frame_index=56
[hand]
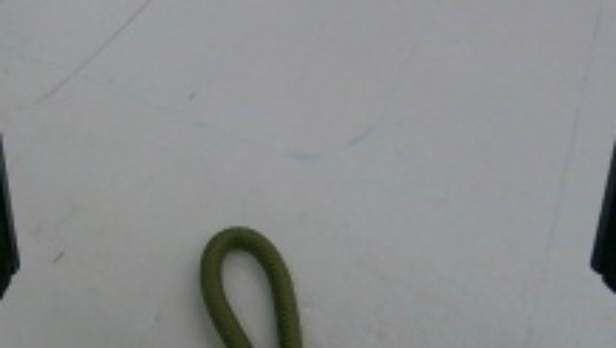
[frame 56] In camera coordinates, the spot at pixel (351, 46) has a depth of 0.28 m.
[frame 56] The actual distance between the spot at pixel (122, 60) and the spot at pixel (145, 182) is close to 0.07 m.
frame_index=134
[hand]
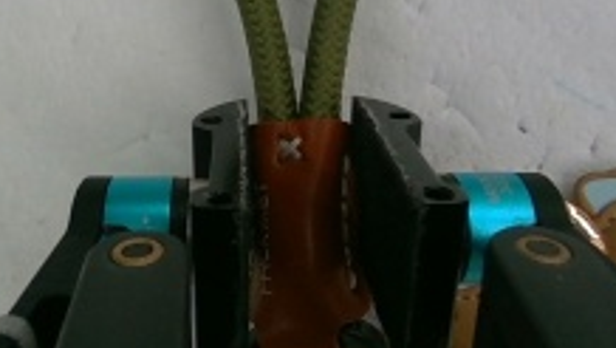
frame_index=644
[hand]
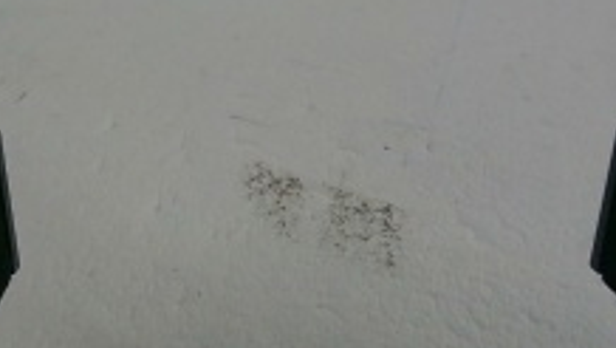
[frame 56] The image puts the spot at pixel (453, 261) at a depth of 0.21 m.
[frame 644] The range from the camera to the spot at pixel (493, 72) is 0.22 m.
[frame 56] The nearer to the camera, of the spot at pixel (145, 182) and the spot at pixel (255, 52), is the spot at pixel (145, 182).
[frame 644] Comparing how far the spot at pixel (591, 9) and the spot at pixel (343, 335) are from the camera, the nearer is the spot at pixel (343, 335).
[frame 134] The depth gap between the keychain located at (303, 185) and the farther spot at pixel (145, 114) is 0.03 m.
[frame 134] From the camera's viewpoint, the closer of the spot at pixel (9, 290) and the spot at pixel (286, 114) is the spot at pixel (286, 114).
